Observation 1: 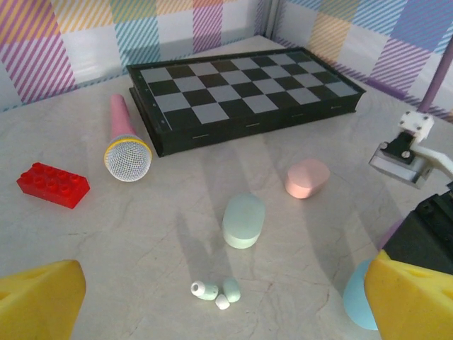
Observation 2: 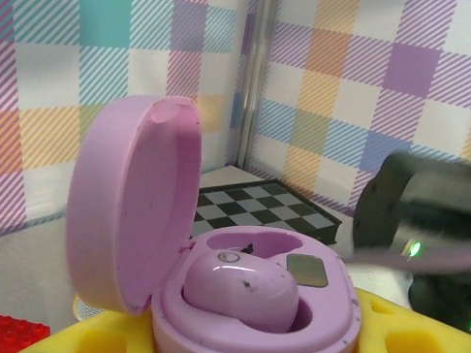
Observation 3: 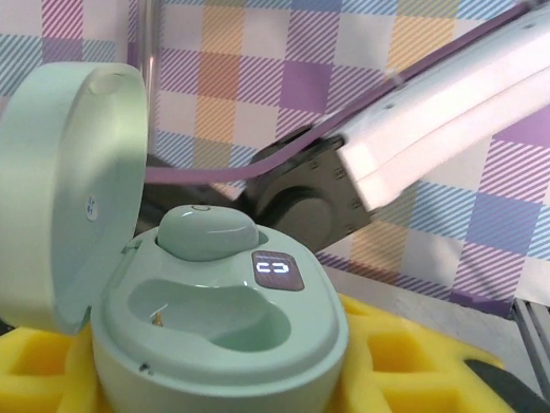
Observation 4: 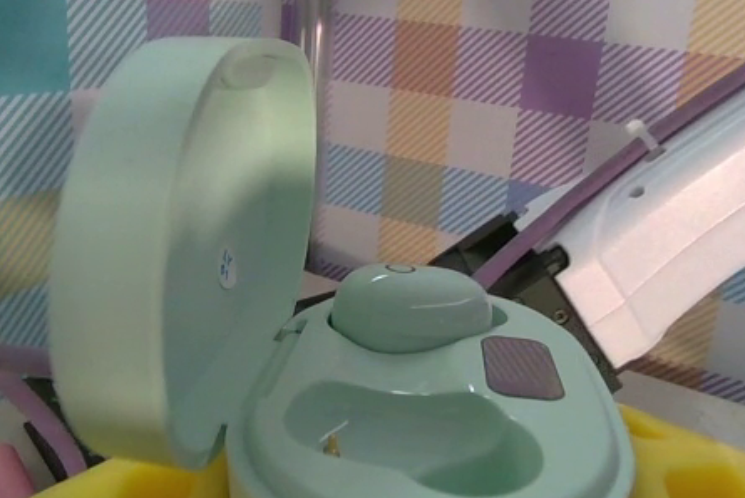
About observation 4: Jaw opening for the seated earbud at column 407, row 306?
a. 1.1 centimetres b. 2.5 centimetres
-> a
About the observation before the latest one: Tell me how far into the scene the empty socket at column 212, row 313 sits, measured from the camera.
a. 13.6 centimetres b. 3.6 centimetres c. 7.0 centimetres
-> c
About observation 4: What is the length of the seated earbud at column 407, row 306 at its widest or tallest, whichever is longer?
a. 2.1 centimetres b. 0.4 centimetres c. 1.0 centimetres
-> a
